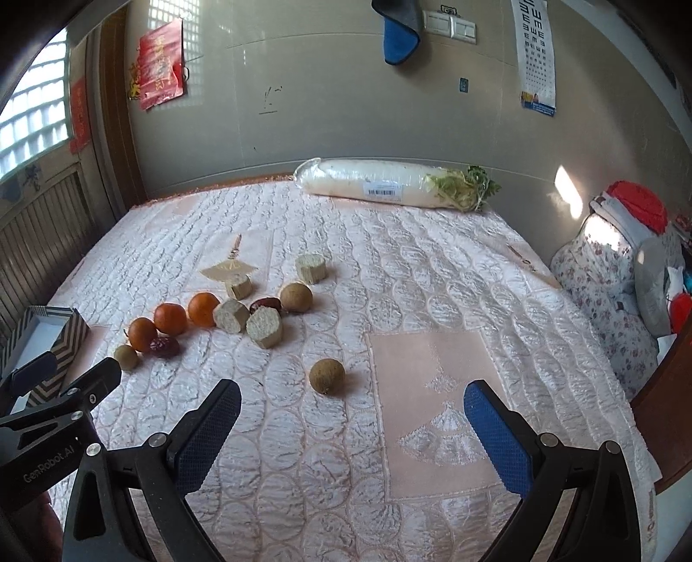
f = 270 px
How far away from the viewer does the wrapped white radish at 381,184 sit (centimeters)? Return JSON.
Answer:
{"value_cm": 37.9}
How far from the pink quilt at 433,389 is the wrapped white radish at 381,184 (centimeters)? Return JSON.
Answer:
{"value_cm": 31.9}
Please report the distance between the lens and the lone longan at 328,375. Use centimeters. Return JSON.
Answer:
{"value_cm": 17.3}
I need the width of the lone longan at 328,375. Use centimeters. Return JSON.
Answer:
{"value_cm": 2.5}
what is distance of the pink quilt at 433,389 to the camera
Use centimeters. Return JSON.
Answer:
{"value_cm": 18.2}
